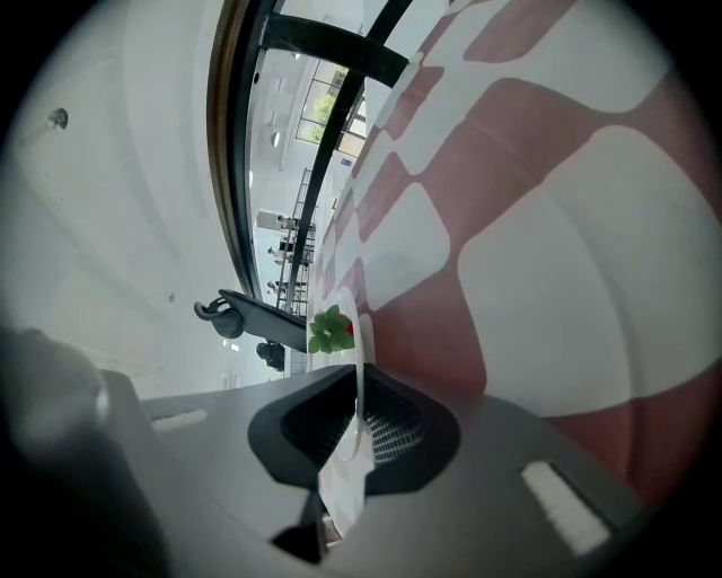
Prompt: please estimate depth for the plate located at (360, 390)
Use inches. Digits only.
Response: 3.8

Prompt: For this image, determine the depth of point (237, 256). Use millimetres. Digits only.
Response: 523

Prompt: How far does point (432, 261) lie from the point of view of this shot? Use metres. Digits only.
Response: 0.090

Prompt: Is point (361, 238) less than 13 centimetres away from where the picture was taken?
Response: Nope.

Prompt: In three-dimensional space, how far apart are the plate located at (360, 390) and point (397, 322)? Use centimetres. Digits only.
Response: 5.0

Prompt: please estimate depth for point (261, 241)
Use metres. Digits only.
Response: 4.835

